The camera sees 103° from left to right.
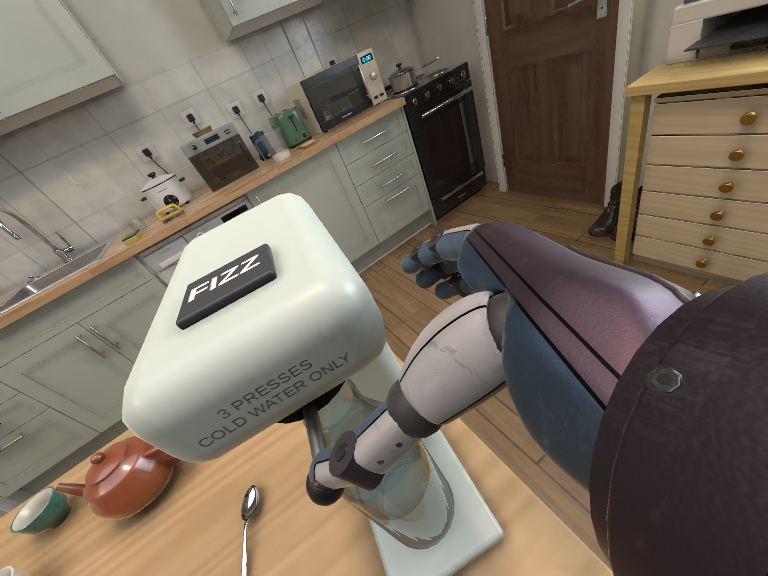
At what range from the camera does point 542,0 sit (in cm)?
150.0

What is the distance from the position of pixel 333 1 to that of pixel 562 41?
1459 millimetres

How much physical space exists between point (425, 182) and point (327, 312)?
2262mm

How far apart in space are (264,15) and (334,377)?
2183 millimetres

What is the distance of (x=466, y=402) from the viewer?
0.079 m

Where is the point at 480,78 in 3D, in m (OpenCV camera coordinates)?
(0.673, -1.462, 2.134)

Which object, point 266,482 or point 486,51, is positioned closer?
point 266,482

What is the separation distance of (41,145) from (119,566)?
213.2 cm

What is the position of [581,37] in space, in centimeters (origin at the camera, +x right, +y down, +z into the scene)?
(94.4, -119.7, 146.2)

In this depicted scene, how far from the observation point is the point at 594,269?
0.209 ft

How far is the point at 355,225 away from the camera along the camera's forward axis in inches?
80.73

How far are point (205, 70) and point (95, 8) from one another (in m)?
0.485

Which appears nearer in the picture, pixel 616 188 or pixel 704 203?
pixel 704 203

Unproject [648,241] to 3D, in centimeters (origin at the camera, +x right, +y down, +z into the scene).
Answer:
(116.6, -20.5, 134.9)

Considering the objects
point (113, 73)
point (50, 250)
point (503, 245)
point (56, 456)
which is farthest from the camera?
point (50, 250)

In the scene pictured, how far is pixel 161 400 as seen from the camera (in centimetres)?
12.1

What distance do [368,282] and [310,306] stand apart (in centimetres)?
201.9

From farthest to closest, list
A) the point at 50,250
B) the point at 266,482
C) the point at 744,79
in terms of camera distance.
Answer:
the point at 50,250 → the point at 744,79 → the point at 266,482

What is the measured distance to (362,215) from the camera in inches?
80.34

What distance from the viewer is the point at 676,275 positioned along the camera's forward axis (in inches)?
52.38

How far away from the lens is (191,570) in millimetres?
409

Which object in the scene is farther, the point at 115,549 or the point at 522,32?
the point at 522,32

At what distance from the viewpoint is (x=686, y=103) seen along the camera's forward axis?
3.273ft
